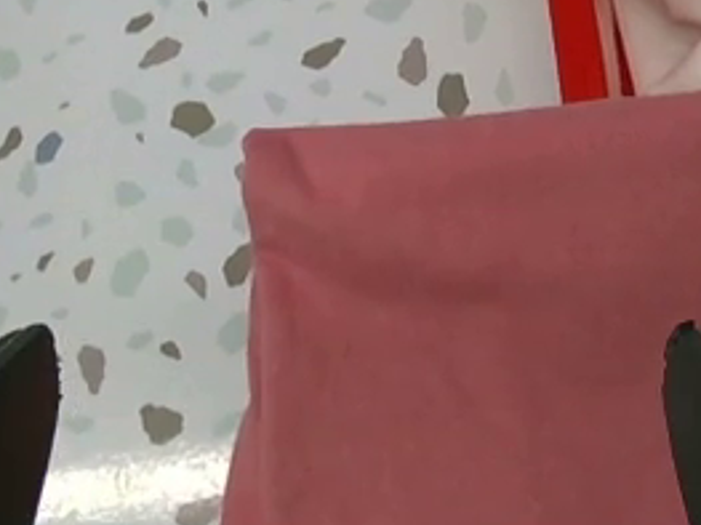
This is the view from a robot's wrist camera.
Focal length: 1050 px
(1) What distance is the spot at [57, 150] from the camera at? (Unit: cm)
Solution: 46.1 cm
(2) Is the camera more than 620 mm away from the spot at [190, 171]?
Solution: no
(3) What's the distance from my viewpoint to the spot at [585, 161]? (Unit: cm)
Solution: 28.3 cm
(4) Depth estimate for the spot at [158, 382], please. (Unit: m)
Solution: 0.412 m
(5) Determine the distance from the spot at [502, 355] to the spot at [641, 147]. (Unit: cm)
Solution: 6.7 cm
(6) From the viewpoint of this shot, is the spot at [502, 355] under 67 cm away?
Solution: yes
